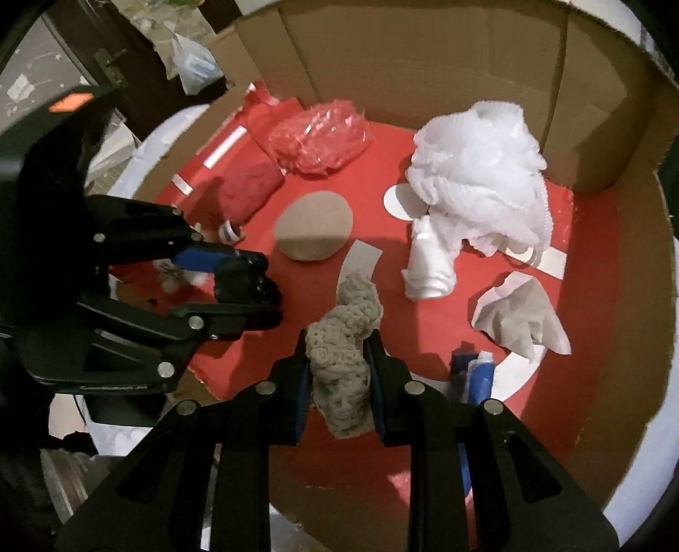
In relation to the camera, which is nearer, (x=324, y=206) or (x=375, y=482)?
(x=375, y=482)

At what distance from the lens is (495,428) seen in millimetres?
54

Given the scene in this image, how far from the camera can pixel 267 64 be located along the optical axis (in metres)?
0.201

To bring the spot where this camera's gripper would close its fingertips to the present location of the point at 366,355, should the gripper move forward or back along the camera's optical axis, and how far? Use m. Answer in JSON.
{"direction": "back", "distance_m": 0.028}

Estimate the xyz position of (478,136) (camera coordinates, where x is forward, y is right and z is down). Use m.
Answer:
(0.101, 0.068, -0.065)

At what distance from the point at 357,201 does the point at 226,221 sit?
0.098m

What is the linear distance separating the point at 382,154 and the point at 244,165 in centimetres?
12.9

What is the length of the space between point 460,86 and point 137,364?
241mm

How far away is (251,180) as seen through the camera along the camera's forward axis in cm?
18.4

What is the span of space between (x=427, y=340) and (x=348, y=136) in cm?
14.8

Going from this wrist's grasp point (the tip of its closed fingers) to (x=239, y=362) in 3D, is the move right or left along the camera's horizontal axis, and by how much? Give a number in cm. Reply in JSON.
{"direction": "left", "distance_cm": 6.4}

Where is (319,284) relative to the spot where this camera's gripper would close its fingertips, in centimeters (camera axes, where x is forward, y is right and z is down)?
(3.2, -1.2, -2.8)

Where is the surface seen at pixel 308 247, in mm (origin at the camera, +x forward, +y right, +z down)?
(164, -18, -15)

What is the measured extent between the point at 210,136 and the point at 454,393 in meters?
0.292

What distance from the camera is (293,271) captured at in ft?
0.559

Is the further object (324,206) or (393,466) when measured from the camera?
(324,206)

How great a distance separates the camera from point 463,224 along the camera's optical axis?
12.0cm

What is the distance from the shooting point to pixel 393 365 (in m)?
0.091

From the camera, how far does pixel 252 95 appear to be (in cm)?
22.7

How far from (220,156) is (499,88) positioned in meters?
0.255

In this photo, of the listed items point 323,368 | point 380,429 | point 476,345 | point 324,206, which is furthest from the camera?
point 324,206

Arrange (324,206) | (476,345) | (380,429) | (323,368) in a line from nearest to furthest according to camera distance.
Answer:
(380,429)
(323,368)
(476,345)
(324,206)

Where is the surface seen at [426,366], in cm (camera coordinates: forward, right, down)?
(12.7, 4.7, 5.1)

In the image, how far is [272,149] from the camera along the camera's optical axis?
183 millimetres

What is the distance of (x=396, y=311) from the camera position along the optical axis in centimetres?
14.3

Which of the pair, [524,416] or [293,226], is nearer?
[524,416]

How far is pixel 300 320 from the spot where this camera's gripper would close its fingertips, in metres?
0.036
